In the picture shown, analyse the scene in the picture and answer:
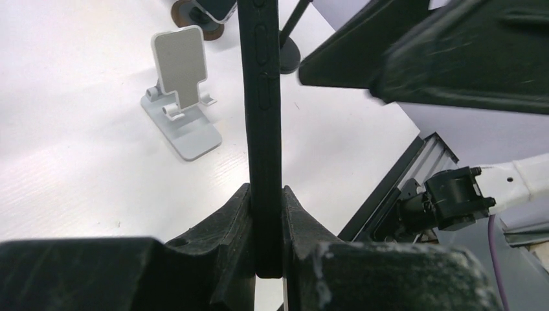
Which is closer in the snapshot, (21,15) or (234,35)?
(21,15)

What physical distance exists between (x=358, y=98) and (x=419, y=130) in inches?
7.84

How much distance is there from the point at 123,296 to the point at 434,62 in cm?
8.6

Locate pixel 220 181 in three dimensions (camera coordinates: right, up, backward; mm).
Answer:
(-79, -30, -383)

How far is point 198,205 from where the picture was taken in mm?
354

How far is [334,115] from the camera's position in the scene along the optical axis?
56.4cm

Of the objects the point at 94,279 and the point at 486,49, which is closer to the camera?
the point at 94,279

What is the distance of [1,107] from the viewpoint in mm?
300

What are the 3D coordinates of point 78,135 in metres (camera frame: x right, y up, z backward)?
(-0.232, 0.027, -0.323)

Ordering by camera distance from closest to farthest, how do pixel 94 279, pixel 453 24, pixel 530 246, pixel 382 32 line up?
pixel 94 279 < pixel 453 24 < pixel 382 32 < pixel 530 246

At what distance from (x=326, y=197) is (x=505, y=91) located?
38.8 centimetres

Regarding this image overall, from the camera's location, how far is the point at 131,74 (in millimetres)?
391

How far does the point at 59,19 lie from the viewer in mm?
375

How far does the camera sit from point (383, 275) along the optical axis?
31 mm

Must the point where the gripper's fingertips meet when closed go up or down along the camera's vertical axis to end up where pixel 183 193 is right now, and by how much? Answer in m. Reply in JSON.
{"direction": "down", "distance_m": 0.027}

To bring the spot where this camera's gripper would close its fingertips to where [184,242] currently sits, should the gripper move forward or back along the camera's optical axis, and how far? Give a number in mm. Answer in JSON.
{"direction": "back", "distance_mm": 76}

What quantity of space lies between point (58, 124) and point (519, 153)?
0.85 m

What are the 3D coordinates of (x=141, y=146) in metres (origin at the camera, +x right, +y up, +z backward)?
(-0.172, 0.015, -0.352)

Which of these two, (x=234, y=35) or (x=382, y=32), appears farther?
(x=234, y=35)

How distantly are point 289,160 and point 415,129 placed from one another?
1.335ft

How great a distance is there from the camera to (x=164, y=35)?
29.1cm

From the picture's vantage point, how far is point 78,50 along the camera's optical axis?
1.210ft

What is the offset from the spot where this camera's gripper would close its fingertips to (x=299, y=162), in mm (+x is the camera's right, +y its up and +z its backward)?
(40, 11, -316)

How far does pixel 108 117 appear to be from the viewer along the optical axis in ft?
1.15

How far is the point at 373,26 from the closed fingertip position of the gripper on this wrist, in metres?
0.11

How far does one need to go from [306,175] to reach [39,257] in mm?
435

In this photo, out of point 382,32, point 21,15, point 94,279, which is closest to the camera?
point 94,279
